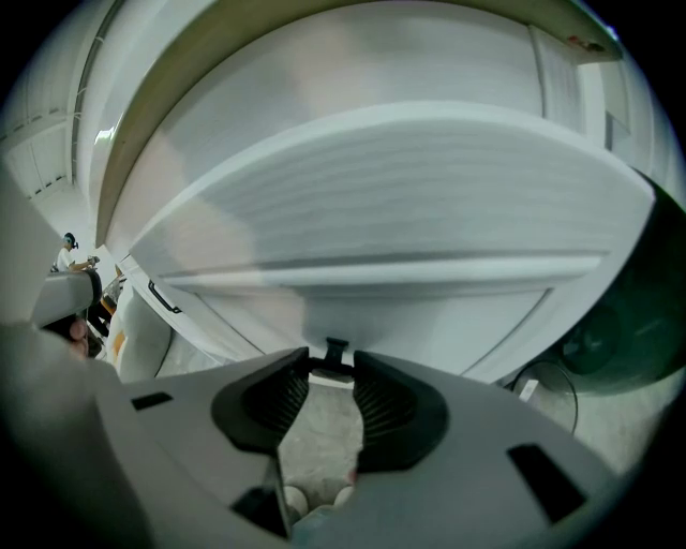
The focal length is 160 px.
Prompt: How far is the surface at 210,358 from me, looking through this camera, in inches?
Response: About 28.4 in.

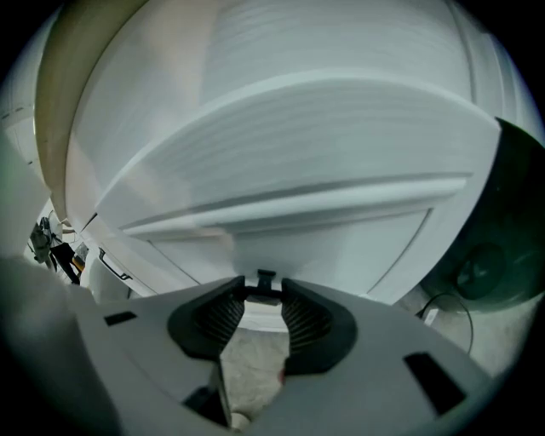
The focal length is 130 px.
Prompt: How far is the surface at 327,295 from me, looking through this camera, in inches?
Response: About 2.9 in.

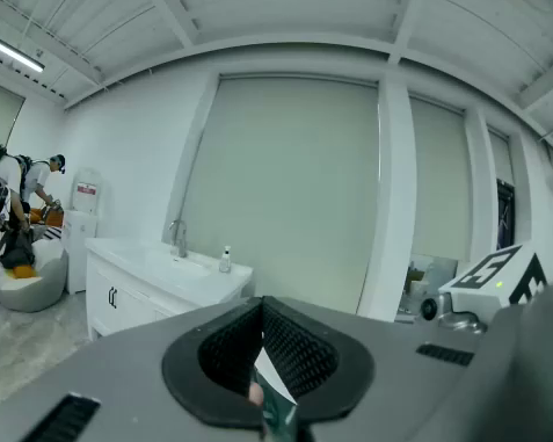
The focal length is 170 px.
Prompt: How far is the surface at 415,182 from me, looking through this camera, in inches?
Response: About 41.6 in.

